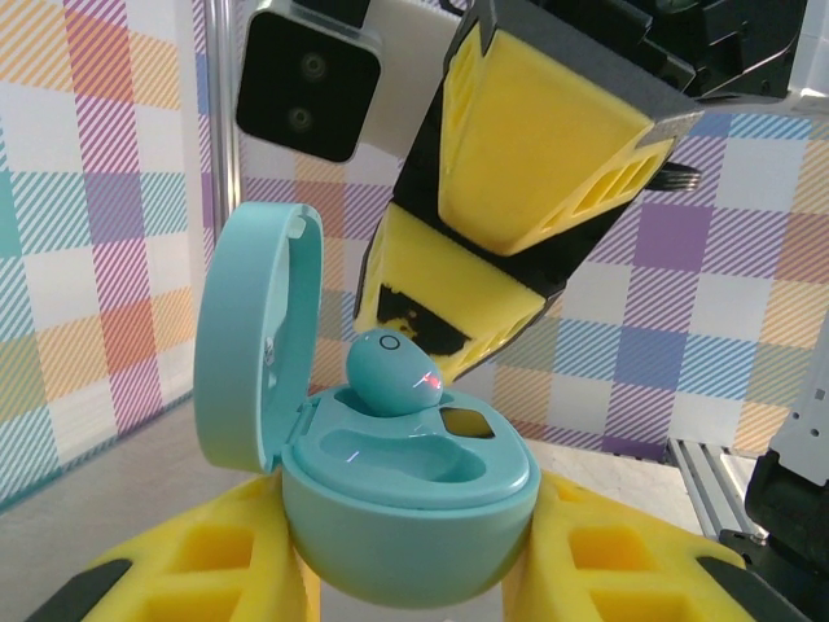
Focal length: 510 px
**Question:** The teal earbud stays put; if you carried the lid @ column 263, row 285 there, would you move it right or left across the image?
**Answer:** right

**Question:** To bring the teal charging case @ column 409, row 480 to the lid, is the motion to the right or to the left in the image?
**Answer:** left

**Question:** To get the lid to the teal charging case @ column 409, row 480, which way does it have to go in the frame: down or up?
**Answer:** down

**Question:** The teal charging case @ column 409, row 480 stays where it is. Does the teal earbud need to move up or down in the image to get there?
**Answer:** down

